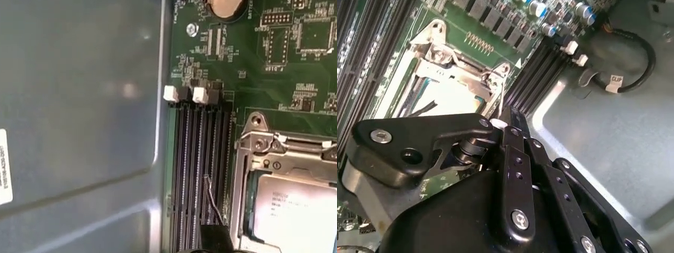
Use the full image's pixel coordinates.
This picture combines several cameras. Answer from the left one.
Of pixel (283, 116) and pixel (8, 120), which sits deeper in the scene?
pixel (283, 116)

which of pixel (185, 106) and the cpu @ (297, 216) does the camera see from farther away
pixel (185, 106)

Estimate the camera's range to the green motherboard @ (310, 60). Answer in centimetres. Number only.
14.6

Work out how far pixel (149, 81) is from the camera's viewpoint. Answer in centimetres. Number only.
18.7

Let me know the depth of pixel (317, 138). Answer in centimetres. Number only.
14.4

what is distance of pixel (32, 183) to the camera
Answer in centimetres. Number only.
13.0

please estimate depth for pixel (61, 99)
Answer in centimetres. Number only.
13.8

